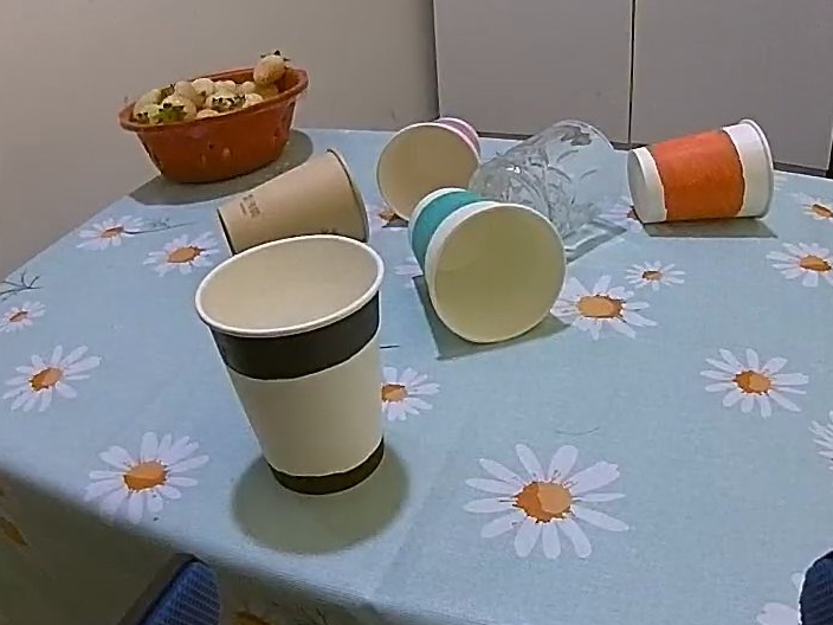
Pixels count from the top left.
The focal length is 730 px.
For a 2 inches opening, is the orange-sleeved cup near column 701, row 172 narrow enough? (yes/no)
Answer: No.
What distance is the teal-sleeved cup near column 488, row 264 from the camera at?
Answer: 14.5 inches.
